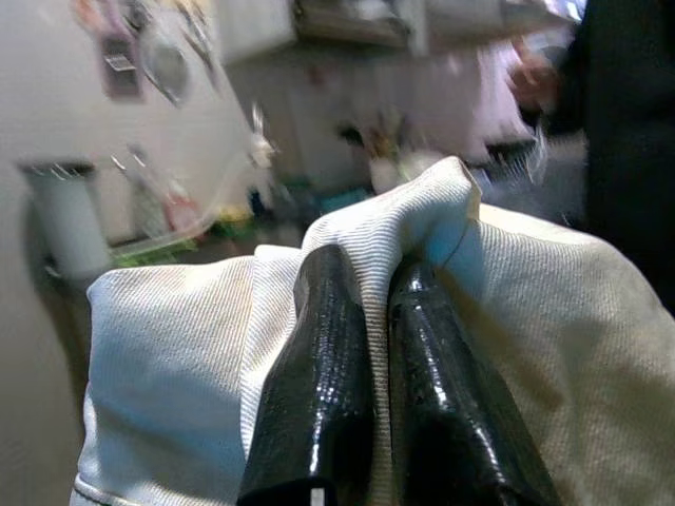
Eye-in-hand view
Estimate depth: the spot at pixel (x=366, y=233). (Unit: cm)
9.1cm.
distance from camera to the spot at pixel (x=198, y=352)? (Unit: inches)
4.3in.
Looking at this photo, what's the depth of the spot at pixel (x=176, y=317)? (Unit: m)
0.113m.
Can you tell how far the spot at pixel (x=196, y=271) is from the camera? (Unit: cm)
12.6cm.
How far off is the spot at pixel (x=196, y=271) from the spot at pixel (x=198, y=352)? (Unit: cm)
2.7cm.
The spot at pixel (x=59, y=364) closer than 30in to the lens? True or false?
False.
